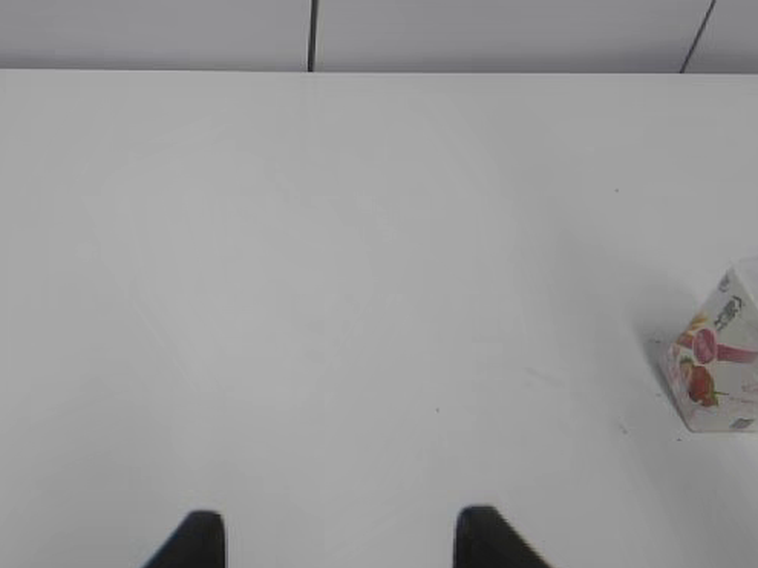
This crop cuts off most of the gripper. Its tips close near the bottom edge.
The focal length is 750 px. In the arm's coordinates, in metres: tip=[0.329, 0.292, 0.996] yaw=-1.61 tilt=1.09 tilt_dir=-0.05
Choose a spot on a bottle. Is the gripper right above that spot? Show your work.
Bottle: at (738, 360)
Where the gripper would land: below the picture
Offset right in the picture ≈ 0.210 m
Offset up in the picture ≈ 0.199 m
Picture right, in the arm's axes = (cos(yaw), sin(yaw)) = (cos(-1.61), sin(-1.61)) = (-0.039, -0.999)
Picture up, in the arm's axes = (-sin(yaw), cos(yaw)) = (0.999, -0.039)
Move = offset right × picture right + offset up × picture up = 0.210 × (-0.039, -0.999) + 0.199 × (0.999, -0.039) = (0.191, -0.218) m
Goal = tip + move = (0.329, 0.292) + (0.191, -0.218) = (0.520, 0.074) m
Length of the move = √(0.191² + (-0.218)²) = 0.290 m
Lined up (within 0.02 m)? 0.290 ≥ 0.02, so no
